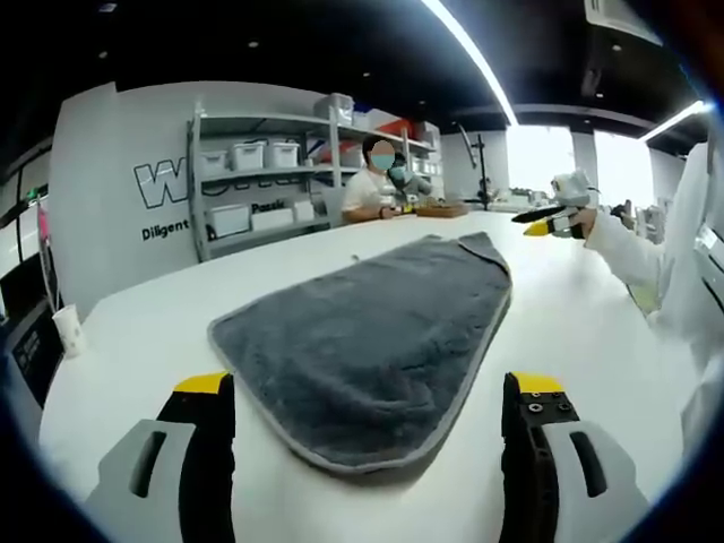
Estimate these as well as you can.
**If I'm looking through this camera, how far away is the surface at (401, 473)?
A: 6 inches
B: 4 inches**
B: 4 inches

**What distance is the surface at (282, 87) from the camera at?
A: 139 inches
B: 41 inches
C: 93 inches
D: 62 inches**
C: 93 inches

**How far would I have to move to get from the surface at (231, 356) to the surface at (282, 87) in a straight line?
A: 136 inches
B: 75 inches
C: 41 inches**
A: 136 inches

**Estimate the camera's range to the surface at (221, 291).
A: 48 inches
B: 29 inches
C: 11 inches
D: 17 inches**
D: 17 inches

